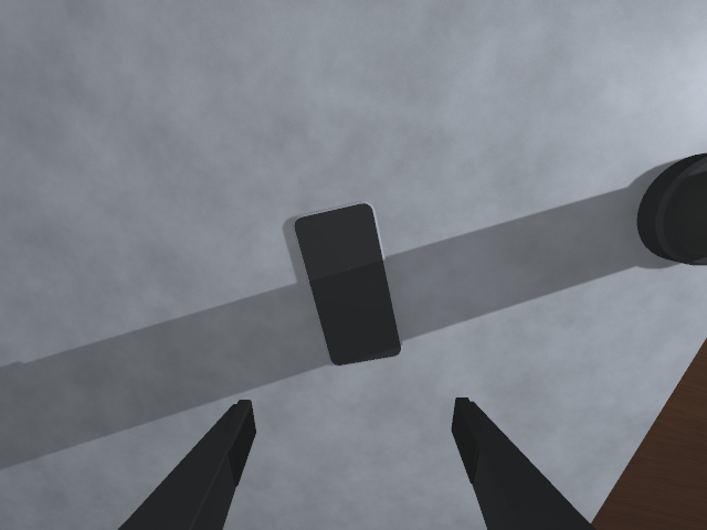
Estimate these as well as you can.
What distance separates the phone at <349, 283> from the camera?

273 millimetres

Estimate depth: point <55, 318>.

308 millimetres

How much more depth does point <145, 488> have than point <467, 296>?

86 millimetres

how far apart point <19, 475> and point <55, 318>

243 millimetres

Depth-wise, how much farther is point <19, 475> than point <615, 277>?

103 millimetres

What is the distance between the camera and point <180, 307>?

297 millimetres

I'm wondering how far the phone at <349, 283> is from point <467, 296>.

113 millimetres

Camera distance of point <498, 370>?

297 millimetres

